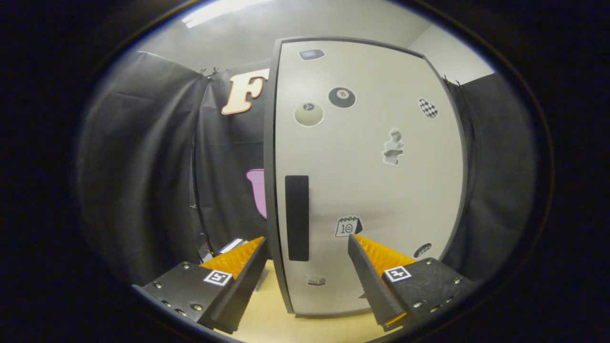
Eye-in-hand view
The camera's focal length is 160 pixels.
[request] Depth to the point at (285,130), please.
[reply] 21.4 cm
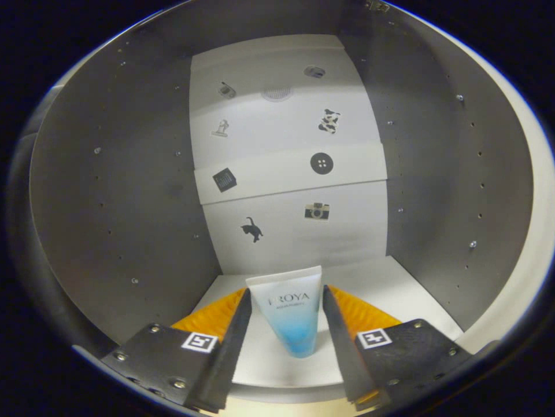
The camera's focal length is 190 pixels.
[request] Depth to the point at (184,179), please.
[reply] 29.3 cm
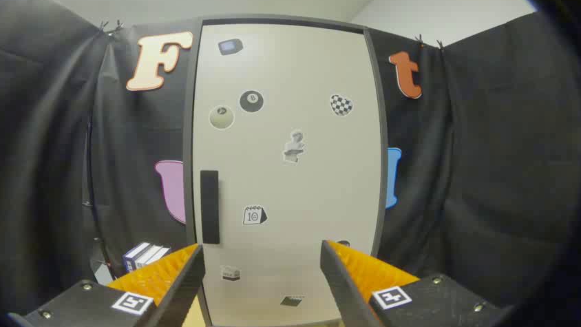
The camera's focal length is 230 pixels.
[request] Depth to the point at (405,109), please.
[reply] 92.8 cm
